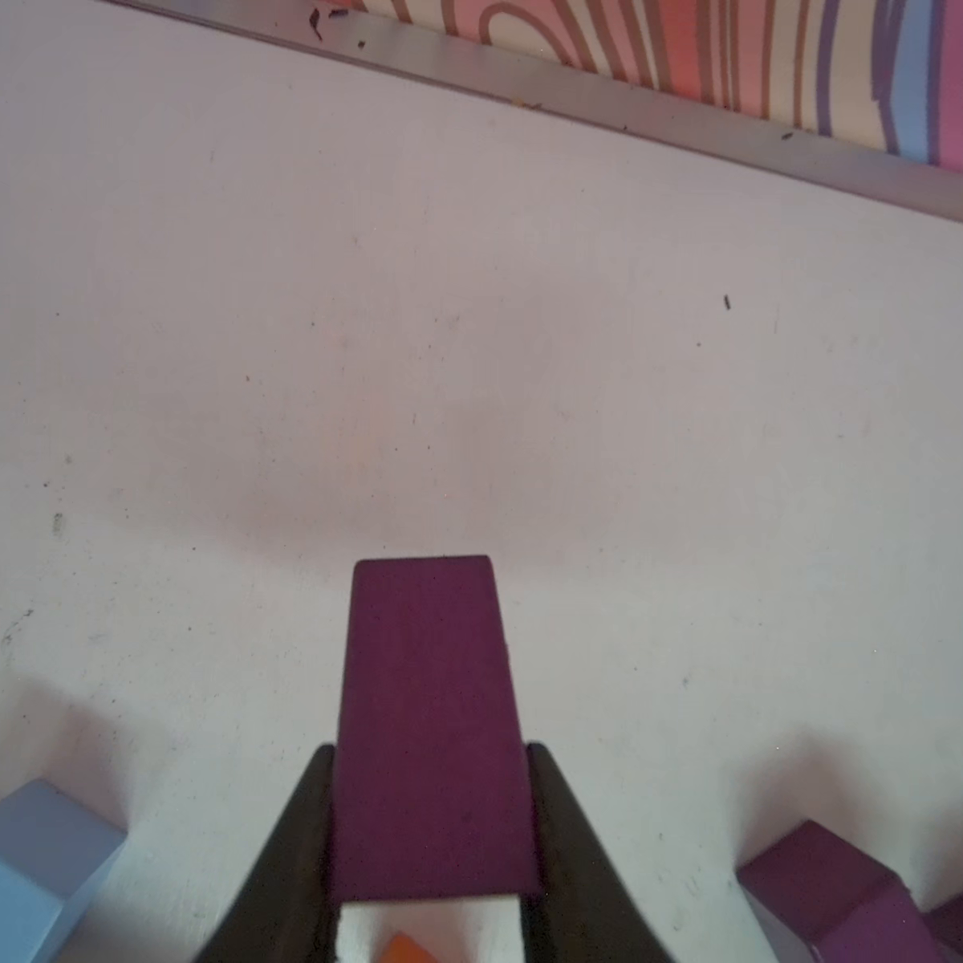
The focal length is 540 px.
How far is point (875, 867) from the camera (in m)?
0.14
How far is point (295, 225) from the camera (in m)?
0.18
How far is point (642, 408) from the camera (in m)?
0.18
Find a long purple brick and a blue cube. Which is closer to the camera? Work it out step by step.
Long purple brick: pixel (429, 794), depth ~ 7.8 cm
Blue cube: pixel (6, 891), depth ~ 11.9 cm
Comparison: 7.8 < 11.9
Closer to the camera: long purple brick
